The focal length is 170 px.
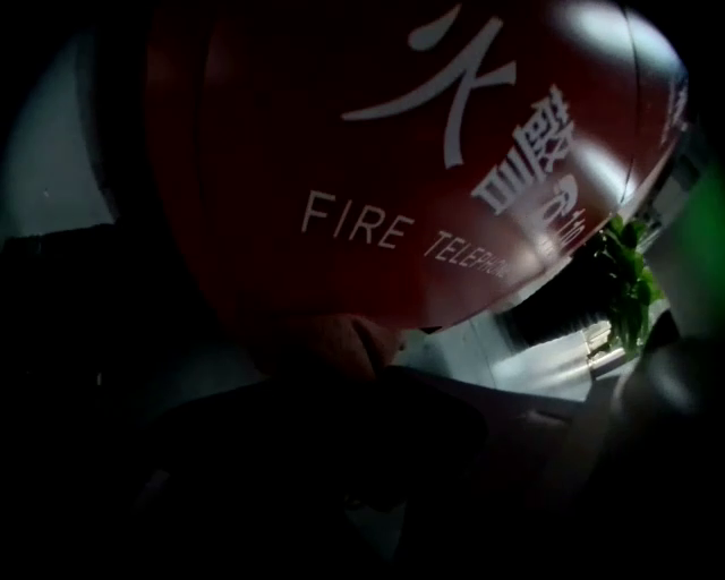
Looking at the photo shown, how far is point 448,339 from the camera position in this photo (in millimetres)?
342

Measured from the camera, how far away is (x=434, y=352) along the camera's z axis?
303 millimetres

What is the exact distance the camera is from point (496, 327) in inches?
19.27

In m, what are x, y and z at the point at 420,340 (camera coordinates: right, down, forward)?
(0.111, 0.103, 0.301)

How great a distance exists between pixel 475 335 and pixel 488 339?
0.271ft

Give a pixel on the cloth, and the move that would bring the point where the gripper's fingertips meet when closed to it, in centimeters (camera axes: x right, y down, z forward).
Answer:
(320,337), offset (-3.0, -2.6, -2.4)

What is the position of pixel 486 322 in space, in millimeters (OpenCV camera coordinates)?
(399, 118, 469)

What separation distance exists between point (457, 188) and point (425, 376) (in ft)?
0.28

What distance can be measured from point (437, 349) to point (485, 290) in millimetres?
197

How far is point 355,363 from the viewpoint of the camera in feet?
0.28

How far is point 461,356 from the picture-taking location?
33.6 cm

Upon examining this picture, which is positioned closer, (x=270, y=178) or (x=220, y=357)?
(x=270, y=178)

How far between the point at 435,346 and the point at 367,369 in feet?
0.91

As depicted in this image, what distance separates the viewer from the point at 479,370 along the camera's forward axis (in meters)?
0.34

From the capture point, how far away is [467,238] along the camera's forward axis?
84mm

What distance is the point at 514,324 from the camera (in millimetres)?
571
